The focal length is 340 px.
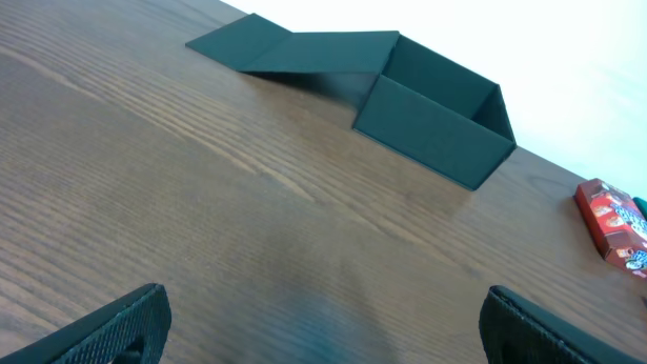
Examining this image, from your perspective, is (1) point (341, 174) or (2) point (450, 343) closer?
(2) point (450, 343)

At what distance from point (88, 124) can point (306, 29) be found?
403 mm

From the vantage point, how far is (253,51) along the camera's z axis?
492mm

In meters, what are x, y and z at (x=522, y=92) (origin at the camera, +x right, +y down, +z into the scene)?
(0.331, -0.150, 0.565)

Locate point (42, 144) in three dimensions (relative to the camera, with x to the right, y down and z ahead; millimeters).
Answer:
(-219, -29, 263)

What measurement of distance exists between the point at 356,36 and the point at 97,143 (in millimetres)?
387

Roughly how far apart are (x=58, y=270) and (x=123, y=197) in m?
0.07

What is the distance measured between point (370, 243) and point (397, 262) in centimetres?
2.9

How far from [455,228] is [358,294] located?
0.16 m

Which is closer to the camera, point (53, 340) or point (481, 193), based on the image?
point (53, 340)

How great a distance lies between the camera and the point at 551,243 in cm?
42.4

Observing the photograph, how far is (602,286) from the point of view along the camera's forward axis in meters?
0.40

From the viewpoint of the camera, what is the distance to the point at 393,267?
30.5cm

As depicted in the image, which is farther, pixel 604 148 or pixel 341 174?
pixel 604 148

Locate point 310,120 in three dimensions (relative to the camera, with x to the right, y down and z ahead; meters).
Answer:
(-0.015, -0.076, 0.423)

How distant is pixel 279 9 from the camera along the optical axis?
576 millimetres

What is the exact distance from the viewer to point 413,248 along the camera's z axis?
33.1cm

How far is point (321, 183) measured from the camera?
1.141 feet

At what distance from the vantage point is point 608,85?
1.748 feet

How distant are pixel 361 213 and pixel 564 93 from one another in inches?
17.70

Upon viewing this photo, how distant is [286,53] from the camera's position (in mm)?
490

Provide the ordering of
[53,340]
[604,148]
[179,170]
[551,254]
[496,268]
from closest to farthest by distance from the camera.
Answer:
[53,340] → [179,170] → [496,268] → [551,254] → [604,148]

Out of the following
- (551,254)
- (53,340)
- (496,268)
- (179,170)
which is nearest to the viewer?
(53,340)
